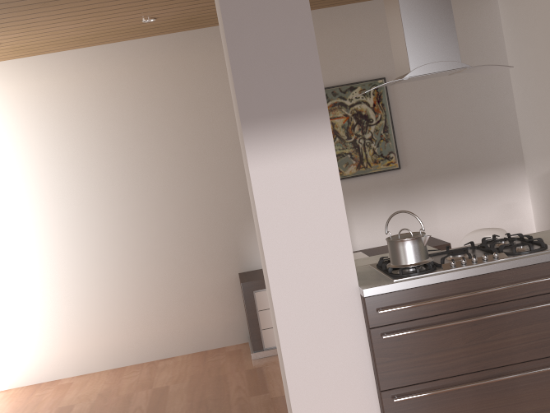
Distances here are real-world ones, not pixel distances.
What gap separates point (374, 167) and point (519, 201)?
134cm

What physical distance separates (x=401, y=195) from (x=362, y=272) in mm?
2788

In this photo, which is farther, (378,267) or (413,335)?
(378,267)

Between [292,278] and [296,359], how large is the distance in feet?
1.21

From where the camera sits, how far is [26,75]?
5.99m

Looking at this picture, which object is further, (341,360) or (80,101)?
(80,101)

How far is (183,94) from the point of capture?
6.12 m

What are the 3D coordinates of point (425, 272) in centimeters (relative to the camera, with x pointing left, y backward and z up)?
(-69, -335, -30)

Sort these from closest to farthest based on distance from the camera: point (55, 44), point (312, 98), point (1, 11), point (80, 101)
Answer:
point (312, 98) < point (1, 11) < point (55, 44) < point (80, 101)

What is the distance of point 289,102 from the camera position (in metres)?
3.27

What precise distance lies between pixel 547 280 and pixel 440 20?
4.23 feet

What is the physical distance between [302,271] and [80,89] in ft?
11.4

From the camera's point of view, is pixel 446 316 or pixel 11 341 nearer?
pixel 446 316

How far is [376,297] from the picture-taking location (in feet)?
10.8

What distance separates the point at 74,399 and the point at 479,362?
132 inches

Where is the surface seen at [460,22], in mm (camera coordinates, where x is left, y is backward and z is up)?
(-1613, -6294, 1596)

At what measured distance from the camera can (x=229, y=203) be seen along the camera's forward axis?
621 cm

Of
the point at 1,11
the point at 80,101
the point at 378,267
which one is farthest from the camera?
the point at 80,101

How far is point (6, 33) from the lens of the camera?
497cm

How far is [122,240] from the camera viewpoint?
6149 millimetres

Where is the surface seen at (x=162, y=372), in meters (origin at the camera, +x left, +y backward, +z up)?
(0.90, -5.85, -1.32)

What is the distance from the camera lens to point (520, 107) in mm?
6282

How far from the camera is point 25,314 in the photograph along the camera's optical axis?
6.12 m
